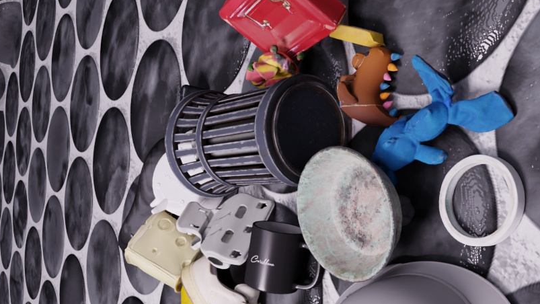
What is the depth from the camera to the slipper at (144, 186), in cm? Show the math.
Edge pixels: (154, 145), (125, 246)
True size across the line of sight ≈ 21.1 cm
Apparent size = √((154 - 125)² + (246 - 145)²) = 105 px
Focal length ≈ 620 px
Depth = focal length × true size / apparent size = 620 × 21.1 / 105 = 124.6 cm
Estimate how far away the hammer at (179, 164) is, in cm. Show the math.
Edge pixels: (200, 89), (195, 241)
True size across the line of sight ≈ 28.4 cm
Apparent size = √((200 - 195)² + (241 - 89)²) = 152 px
Depth = focal length × true size / apparent size = 620 × 28.4 / 152 = 115.8 cm
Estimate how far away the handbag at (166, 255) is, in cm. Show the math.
Edge pixels: (138, 229), (193, 261)
True size across the line of sight ≈ 11.4 cm
Apparent size = √((193 - 138)² + (261 - 229)²) = 64 px
Depth = focal length × true size / apparent size = 620 × 11.4 / 64 = 110.4 cm
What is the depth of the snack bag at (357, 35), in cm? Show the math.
Edge pixels: (332, 31), (384, 44)
True size across the line of sight ≈ 6.8 cm
Apparent size = √((384 - 332)² + (44 - 31)²) = 54 px
Depth = focal length × true size / apparent size = 620 × 6.8 / 54 = 78.1 cm
